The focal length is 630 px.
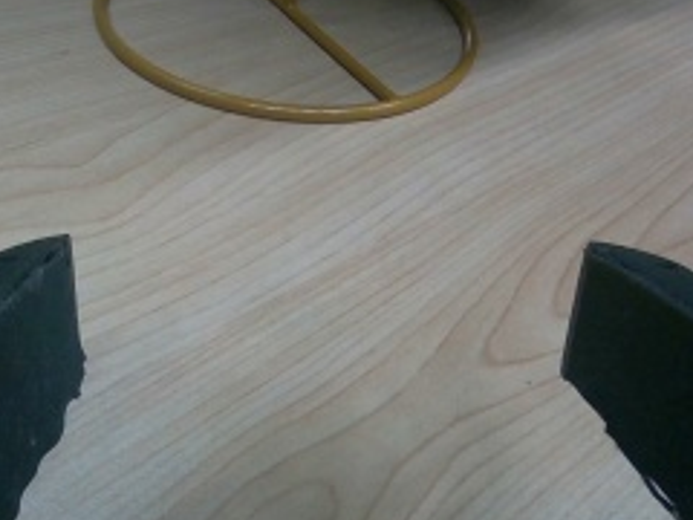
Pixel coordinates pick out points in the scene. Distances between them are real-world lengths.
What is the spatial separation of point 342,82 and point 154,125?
0.076 m

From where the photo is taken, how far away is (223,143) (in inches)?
8.04

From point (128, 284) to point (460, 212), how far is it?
0.338 feet

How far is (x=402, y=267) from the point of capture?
17.9 centimetres

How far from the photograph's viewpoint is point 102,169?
0.186m

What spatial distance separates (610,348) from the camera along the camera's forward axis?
0.309 feet

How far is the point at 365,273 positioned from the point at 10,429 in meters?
0.115

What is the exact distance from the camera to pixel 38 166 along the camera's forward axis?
0.596 feet

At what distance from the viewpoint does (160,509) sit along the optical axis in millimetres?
121

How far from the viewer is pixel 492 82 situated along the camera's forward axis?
26.0cm

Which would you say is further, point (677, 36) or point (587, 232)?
point (677, 36)

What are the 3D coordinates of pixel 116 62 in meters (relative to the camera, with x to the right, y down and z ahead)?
(-0.087, -0.075, 0.227)

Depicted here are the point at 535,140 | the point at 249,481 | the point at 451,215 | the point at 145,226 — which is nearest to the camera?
the point at 249,481

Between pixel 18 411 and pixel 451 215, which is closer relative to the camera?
pixel 18 411

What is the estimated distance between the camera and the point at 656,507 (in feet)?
0.470

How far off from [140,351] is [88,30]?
0.520 feet

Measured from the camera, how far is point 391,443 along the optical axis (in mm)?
141

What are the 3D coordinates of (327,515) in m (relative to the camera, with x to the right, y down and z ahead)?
(-0.004, 0.052, 0.127)

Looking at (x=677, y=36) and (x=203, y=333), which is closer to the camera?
(x=203, y=333)

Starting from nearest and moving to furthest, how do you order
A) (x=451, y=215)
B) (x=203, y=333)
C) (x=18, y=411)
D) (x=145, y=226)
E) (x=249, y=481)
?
(x=18, y=411) < (x=249, y=481) < (x=203, y=333) < (x=145, y=226) < (x=451, y=215)

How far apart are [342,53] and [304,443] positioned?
16.9 centimetres

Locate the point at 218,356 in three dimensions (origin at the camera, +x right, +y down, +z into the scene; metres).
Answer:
(-0.031, 0.023, 0.148)

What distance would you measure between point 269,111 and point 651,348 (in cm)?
15.9
